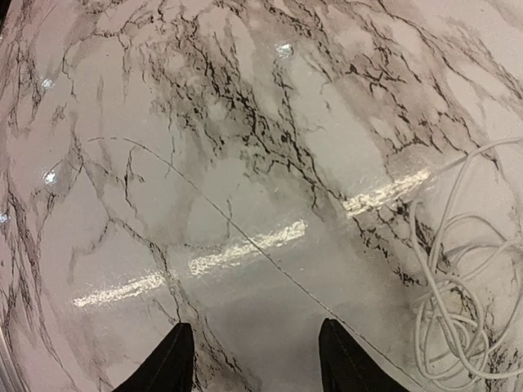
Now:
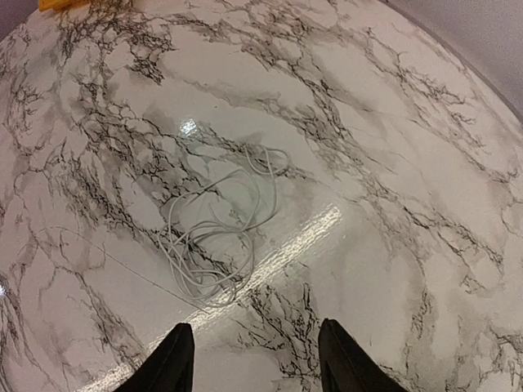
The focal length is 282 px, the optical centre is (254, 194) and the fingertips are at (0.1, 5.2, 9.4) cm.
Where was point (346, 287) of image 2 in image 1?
out of view
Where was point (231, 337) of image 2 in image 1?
out of view
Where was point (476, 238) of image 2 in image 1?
out of view
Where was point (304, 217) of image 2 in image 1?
out of view
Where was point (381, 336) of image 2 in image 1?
out of view
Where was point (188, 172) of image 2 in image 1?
[449, 103]
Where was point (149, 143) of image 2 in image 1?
[365, 20]
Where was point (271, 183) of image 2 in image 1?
out of view
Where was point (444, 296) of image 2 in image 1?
out of view
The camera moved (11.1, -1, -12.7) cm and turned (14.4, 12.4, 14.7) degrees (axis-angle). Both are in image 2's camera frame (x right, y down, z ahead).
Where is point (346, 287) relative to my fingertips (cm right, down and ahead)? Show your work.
Same point in image 1: out of view, so can't triangulate
Depth by eye ≈ 20.6 cm
Right of the camera ≈ 7.2 cm
Down from the camera ≈ 7.3 cm
From the fingertips = (right, down, depth) - fingertips = (7.2, 7.3, 20.6) - (0.1, 5.2, 9.4) = (7.1, 2.1, 11.2) cm
Between the fingers? no
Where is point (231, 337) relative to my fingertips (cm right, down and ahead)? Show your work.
Same point in image 1: out of view, so can't triangulate
Depth by eye ≈ 20.2 cm
Right of the camera ≈ -1.8 cm
Down from the camera ≈ 11.3 cm
From the fingertips = (right, down, depth) - fingertips = (-1.8, 11.3, 20.2) - (0.1, 5.2, 9.4) = (-1.9, 6.1, 10.8) cm
Between the fingers? no
